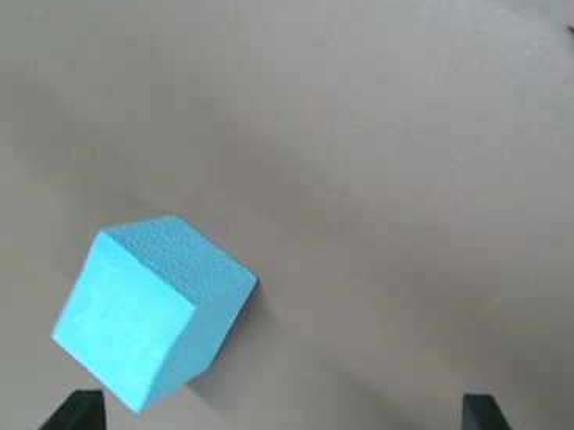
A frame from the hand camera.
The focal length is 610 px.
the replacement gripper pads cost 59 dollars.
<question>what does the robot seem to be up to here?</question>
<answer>it looks like it's getting ready to pick up the blue block.</answer>
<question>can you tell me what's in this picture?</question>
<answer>a blue cube-shaped block sits on a plain greyish-brown surface, with two dark gripper tips poking in at the bottom edge.</answer>
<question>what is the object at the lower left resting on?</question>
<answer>a plain greyish-brown surface</answer>
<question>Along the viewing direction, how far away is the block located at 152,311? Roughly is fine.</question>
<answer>~0.28 m.</answer>
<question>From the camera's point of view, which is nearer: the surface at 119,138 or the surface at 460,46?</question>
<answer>The surface at 460,46.</answer>
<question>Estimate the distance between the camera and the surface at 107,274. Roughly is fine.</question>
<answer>~0.29 m.</answer>
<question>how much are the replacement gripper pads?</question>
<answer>they cost 59 dollars.</answer>
